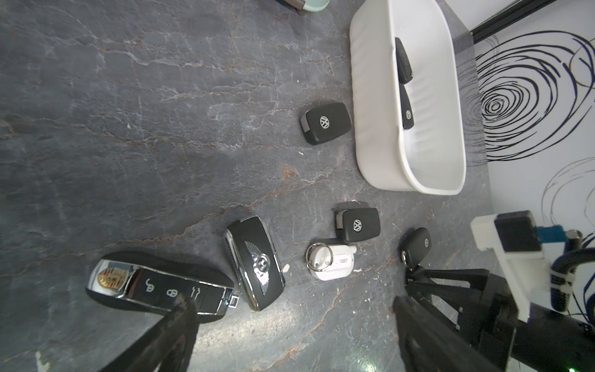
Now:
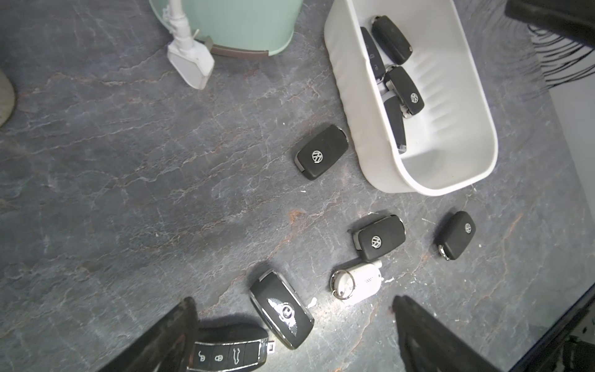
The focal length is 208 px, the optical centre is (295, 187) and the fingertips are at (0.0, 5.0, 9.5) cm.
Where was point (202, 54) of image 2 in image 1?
out of view
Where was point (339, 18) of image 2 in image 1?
[372, 11]
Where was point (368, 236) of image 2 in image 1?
[352, 217]
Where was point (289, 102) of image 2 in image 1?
[307, 65]
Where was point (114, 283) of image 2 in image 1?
[48, 161]
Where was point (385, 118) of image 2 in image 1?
[399, 107]
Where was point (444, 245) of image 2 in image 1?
[407, 252]
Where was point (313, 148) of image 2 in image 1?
[322, 113]
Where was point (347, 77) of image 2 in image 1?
[365, 66]
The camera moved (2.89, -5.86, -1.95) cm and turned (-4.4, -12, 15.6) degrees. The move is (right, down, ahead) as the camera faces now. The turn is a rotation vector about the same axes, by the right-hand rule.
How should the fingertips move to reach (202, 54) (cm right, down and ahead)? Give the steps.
Same point in image 1: out of view, so can't triangulate
Depth by eye ≈ 15.7 cm
Right of the camera ≈ -7.0 cm
Down from the camera ≈ -9.4 cm
From the fingertips = (right, down, depth) - fingertips = (-7.0, -9.4, 15.7) - (0.0, 5.0, 9.5) = (-7.0, -14.4, 6.2) cm
Would the fingertips close on that exact spot? no
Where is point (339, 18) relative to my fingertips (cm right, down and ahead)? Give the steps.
Same point in image 1: (372, 11)
Lens distortion: small
Corrected for the turn = (372, 11) rotated by (4.4, 12, -15.6) degrees = (371, -59)
Disparity in y = -59 - 18 = -77 px
Pixels from centre = -59 - 187 = -246 px
Depth = (focal length * move down - pixels from centre * move ahead) / disparity = (208 * (-5.86) - (-246) * (-1.95)) / (-77) = (-1218.88 - 479.7) / (-77) = -1698.58 / (-77) = 22.1 cm
Right of the camera ≈ 4.7 cm
Down from the camera ≈ -16.9 cm
From the fingertips = (right, down, depth) - fingertips = (4.7, -16.9, 22.1) - (0.0, 5.0, 9.5) = (4.7, -21.9, 12.6) cm
Would the fingertips close on that exact spot? no
